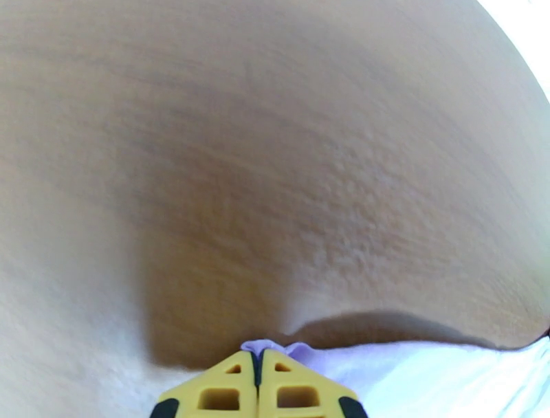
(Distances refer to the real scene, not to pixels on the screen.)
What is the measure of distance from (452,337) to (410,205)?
0.08 meters

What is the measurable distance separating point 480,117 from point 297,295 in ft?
0.40

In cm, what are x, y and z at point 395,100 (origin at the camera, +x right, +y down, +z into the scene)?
(4.9, -4.3, 9.2)

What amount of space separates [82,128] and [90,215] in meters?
0.03

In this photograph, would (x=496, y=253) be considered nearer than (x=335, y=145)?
No

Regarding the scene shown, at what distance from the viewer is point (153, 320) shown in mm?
85

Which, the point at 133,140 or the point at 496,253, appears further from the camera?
the point at 496,253

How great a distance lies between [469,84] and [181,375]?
17.9 centimetres

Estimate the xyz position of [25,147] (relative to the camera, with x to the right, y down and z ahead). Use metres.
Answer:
(-0.081, -0.023, 0.069)

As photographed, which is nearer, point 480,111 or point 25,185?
point 25,185

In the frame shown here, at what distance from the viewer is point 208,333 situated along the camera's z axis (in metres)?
0.09

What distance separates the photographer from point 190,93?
3.10 inches

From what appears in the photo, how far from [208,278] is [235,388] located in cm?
3.5

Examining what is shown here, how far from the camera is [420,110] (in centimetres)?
9.5

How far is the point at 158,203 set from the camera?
3.20 inches

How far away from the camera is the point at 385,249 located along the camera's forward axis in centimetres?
9.8

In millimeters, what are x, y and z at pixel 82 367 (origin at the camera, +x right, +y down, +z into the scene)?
(-69, 57, 81)

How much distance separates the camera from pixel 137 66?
74mm

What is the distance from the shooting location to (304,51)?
8.4 centimetres

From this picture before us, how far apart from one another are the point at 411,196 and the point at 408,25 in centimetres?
7.5

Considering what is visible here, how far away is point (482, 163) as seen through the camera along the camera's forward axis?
0.347ft
